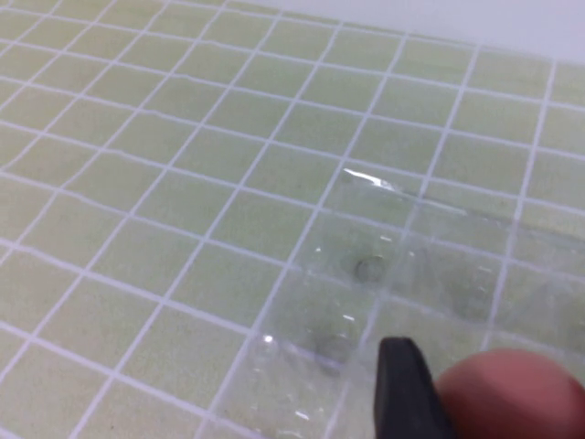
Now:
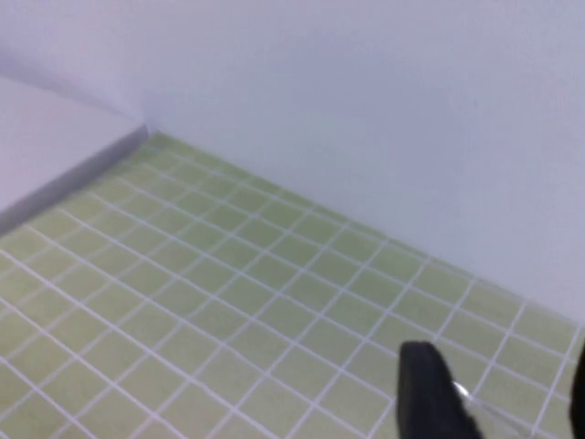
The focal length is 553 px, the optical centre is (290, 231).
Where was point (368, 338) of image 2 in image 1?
[272, 140]
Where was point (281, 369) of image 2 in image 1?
[153, 205]
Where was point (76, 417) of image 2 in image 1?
out of view
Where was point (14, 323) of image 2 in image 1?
out of view
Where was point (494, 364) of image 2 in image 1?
[446, 137]
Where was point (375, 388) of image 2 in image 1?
[289, 200]
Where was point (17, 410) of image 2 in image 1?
out of view
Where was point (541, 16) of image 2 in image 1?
out of view
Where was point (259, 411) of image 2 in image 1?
[124, 265]
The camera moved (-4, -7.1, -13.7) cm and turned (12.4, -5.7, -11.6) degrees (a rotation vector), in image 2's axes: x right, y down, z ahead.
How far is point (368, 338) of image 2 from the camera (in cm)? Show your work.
In image 1: (272, 140)
Lens distortion: small
With the camera's turn undone = (272, 140) rotated by (-12.4, 5.7, 11.6) degrees = (333, 264)
Shift in y = 264 − 338 = -74 px
Pixels from centre = 264 − 231 = 33 px
Depth = (focal length × move down − pixels from centre × move ahead) ÷ shift = (553 × (-7.1) − 33 × (-13.7)) ÷ (-74) = (-3926.3 − (-452.1)) ÷ (-74) = -3474.2 ÷ (-74) = 46.9 cm
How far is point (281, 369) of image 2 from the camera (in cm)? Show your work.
In image 1: (153, 205)
Lens distortion: small
With the camera's turn undone = (153, 205) rotated by (-12.4, 5.7, 11.6) degrees = (205, 303)
Shift in x = 205 − 281 = -76 px
Pixels from centre = 205 − 290 = -85 px
Depth = (focal length × move right − pixels from centre × move ahead) ÷ shift = (553 × (-4) − (-85) × (-13.7)) ÷ (-76) = (-2212 − 1164.5) ÷ (-76) = -3376.5 ÷ (-76) = 44.4 cm
